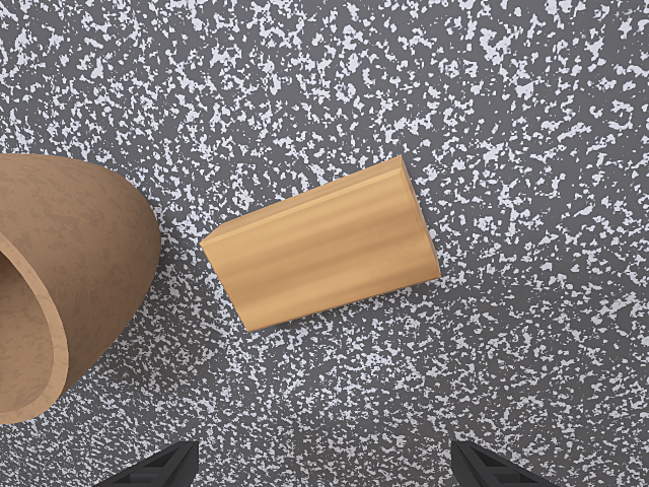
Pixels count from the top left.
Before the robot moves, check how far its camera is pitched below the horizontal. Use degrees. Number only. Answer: 66
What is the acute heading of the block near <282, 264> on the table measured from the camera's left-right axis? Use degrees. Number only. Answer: 23
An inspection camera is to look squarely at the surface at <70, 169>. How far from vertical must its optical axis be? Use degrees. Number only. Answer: 80
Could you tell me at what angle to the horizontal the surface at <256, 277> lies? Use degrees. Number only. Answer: 0
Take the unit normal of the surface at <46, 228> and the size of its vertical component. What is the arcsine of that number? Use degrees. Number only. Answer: 1
